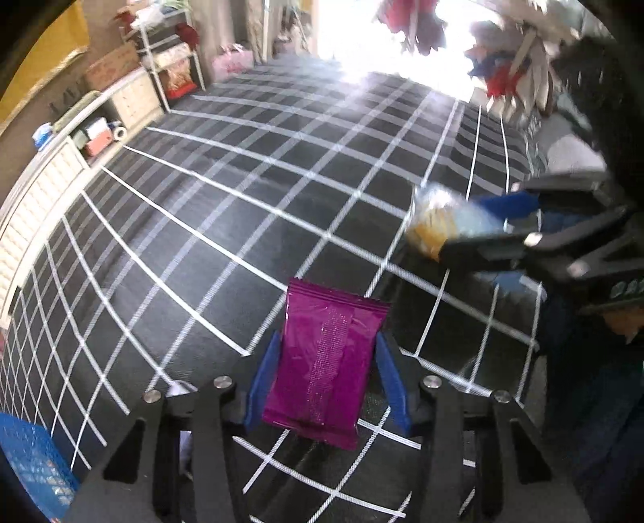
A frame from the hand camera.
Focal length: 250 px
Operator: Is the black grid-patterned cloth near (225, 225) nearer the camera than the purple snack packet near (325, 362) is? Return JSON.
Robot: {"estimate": false}
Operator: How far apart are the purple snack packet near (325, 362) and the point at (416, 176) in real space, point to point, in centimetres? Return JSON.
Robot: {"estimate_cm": 19.5}
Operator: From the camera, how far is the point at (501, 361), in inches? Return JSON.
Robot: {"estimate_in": 5.5}
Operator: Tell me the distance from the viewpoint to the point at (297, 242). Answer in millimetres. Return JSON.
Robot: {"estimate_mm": 182}
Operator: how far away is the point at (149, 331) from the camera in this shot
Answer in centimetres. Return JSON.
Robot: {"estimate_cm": 14.7}
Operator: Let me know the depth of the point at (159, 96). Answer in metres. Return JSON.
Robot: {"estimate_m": 0.963}
